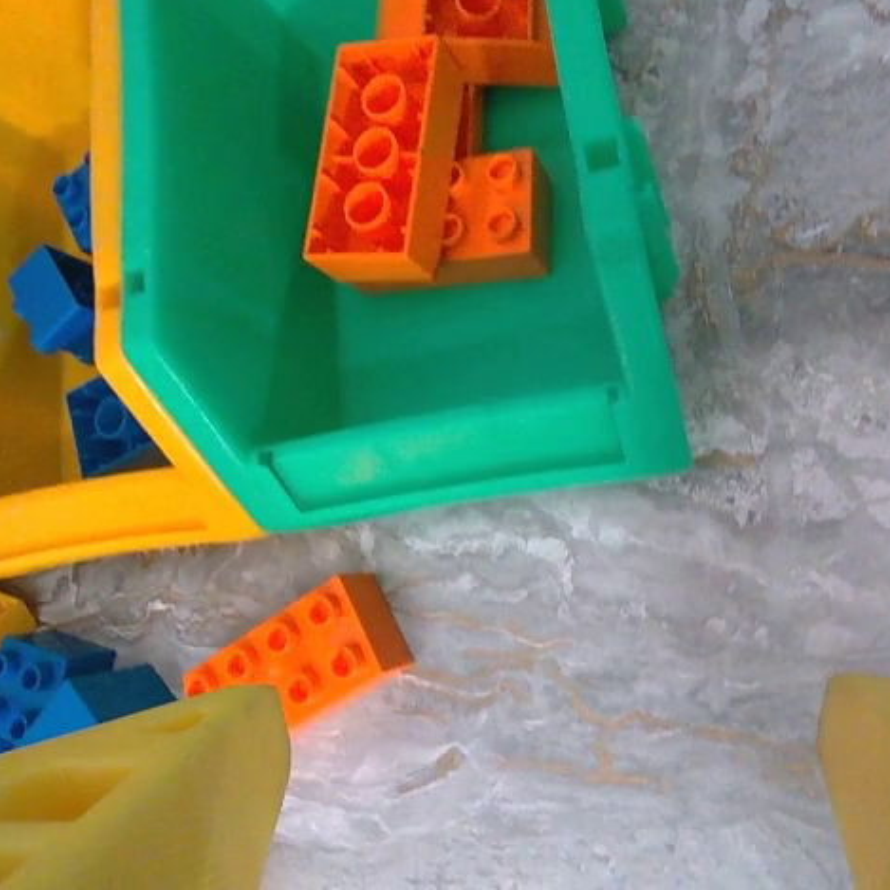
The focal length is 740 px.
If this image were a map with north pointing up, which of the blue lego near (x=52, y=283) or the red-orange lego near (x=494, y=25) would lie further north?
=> The red-orange lego
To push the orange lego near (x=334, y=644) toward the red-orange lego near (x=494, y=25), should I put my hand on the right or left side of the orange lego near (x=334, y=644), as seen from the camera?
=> Left
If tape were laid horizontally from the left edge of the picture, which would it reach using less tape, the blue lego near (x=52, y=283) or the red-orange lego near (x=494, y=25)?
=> The blue lego
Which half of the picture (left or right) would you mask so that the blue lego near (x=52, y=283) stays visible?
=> Right
